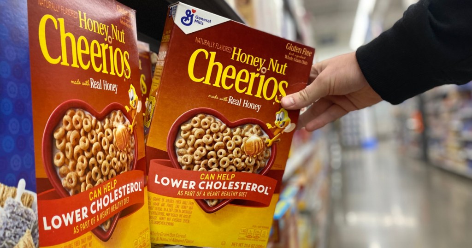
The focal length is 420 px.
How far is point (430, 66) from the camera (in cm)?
61.0
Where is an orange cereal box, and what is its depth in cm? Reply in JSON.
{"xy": [219, 129], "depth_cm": 51.9}
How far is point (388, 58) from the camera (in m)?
0.614
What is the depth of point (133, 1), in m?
0.538
